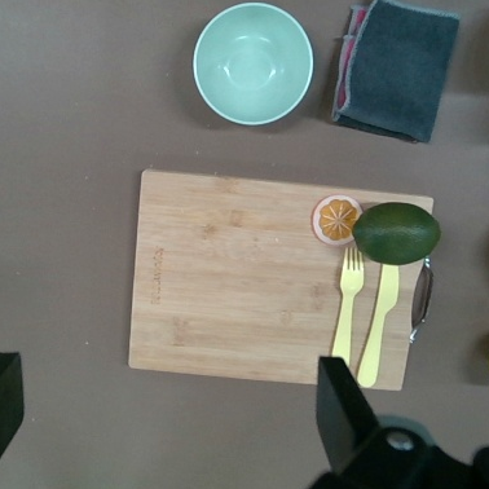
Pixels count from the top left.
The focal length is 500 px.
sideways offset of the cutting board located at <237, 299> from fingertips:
Right 5 centimetres
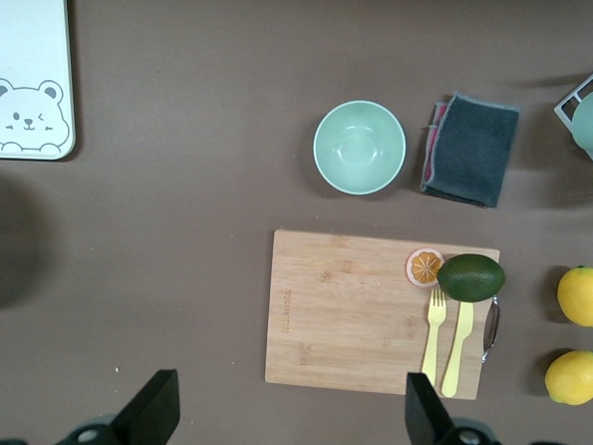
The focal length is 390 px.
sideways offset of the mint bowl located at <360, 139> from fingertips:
Right 7 centimetres
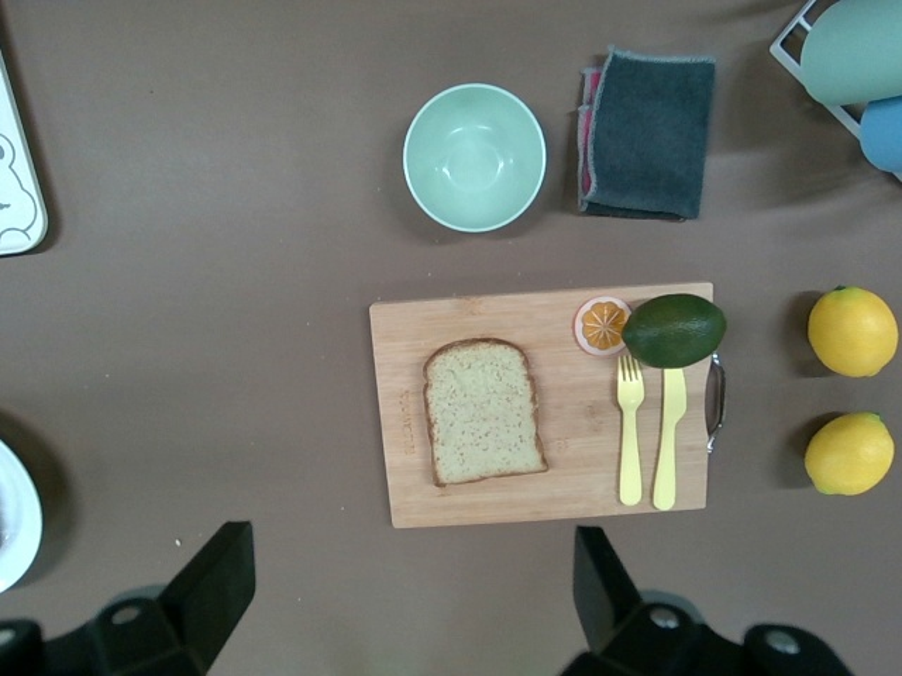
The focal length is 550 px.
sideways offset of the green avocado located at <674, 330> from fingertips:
Right 20 centimetres
